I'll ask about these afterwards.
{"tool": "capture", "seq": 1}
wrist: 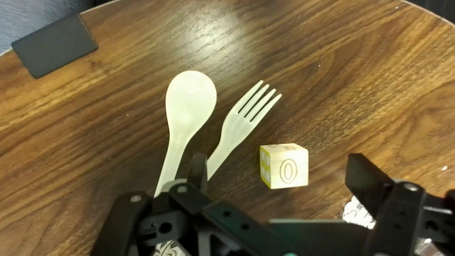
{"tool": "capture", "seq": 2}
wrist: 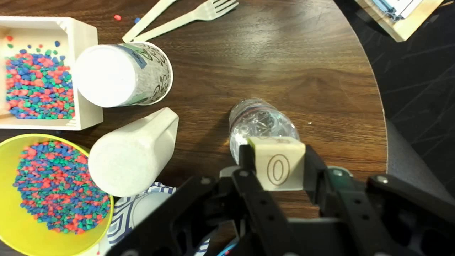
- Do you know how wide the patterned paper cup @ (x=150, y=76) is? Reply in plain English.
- From the image, the width of the patterned paper cup @ (x=150, y=76) is estimated at 65 millimeters.
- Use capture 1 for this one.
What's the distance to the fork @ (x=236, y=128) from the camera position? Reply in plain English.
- From the lens, the fork @ (x=236, y=128) is about 212 millimeters away.
